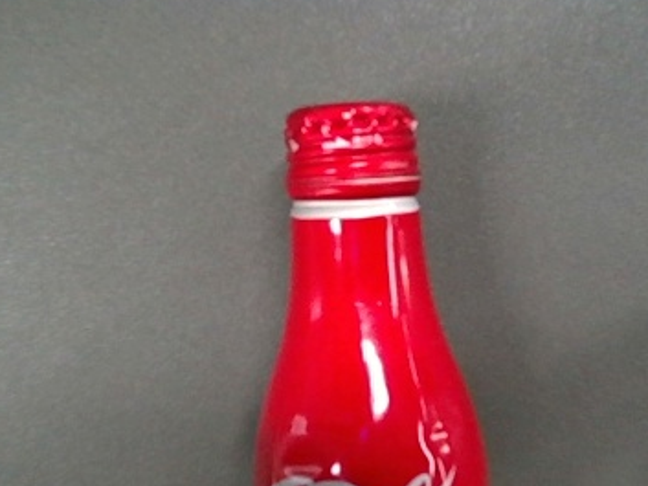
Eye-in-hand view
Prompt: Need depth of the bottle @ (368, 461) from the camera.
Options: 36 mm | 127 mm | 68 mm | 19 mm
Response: 127 mm

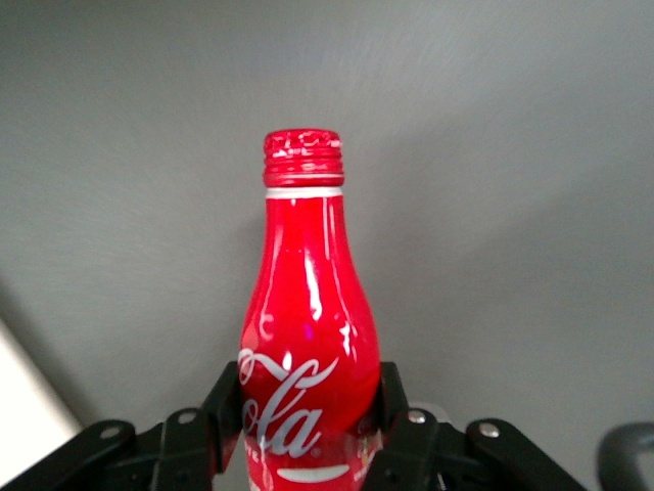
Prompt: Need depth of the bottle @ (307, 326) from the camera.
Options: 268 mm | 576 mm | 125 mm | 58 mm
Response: 125 mm

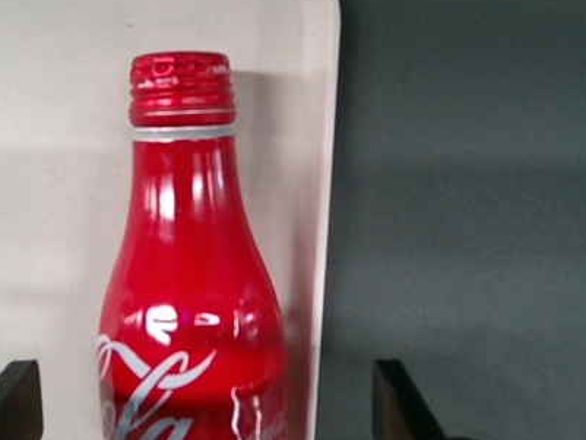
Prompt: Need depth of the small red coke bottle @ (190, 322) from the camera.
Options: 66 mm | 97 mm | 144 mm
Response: 144 mm

